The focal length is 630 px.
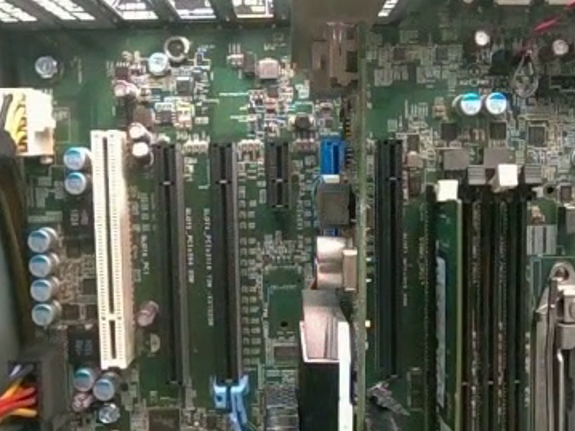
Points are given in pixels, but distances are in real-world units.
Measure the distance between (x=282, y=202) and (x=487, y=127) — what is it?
0.08 meters

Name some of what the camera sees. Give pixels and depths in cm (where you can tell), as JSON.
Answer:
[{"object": "board", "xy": [199, 92], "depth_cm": 23.5}, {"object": "gpu", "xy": [324, 415]}]

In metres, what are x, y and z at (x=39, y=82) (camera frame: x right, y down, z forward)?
(-0.092, -0.049, 0.234)

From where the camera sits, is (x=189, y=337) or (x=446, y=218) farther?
(x=189, y=337)

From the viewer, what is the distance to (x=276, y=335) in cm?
24.2

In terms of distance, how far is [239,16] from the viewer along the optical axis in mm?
228

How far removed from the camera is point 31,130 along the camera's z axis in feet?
0.71

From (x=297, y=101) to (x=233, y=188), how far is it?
4.0cm

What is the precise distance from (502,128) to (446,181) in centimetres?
3.8

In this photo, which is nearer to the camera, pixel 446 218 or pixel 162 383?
pixel 446 218

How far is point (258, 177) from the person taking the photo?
0.24m

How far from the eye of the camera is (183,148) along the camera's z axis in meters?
0.24

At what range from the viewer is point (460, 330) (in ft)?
0.73

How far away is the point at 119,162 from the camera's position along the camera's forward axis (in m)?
0.23

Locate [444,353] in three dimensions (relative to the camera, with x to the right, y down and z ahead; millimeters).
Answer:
(56, 49, 224)

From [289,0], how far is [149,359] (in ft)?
0.46

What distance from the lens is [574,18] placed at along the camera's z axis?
227mm
